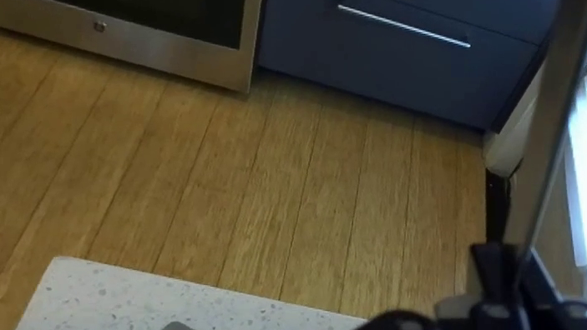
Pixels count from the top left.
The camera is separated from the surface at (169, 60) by 166.9 centimeters.
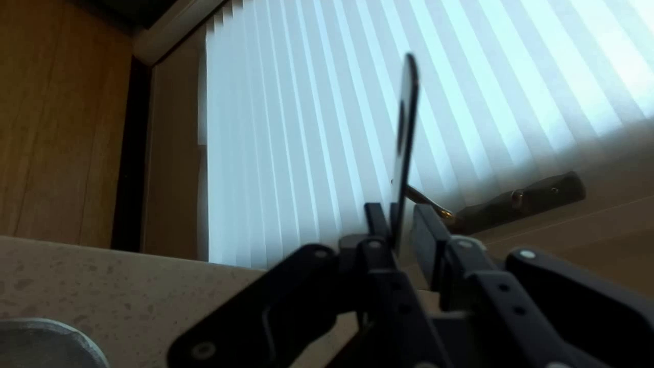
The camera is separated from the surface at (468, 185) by 56.2 centimeters.
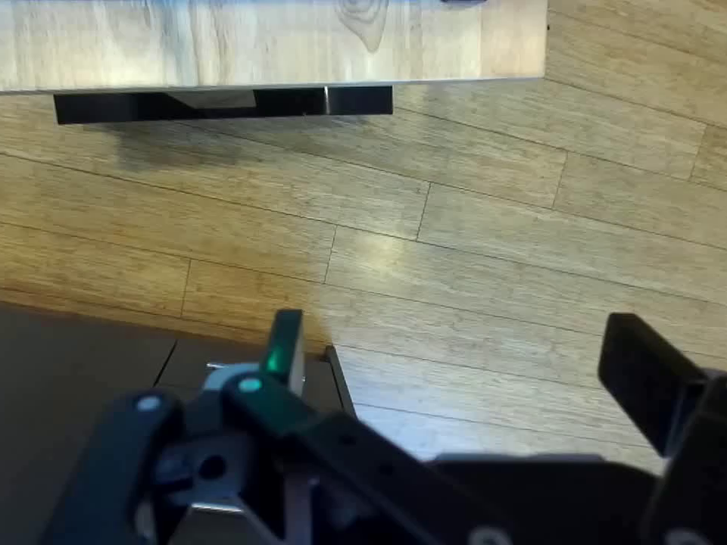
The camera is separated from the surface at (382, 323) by 128.8 centimeters.
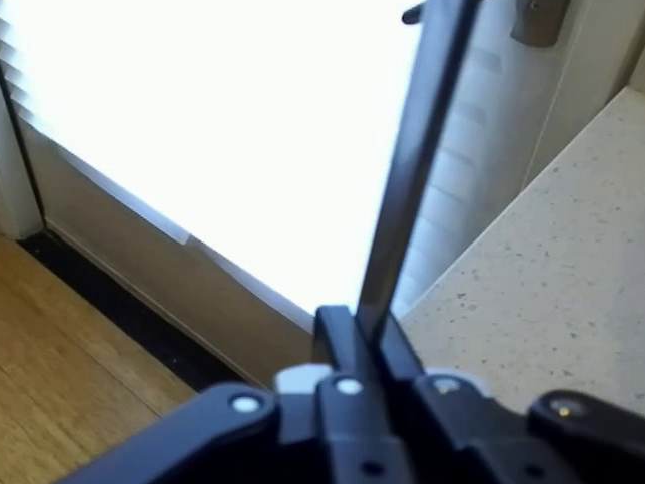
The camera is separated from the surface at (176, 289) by 131.3 centimeters.
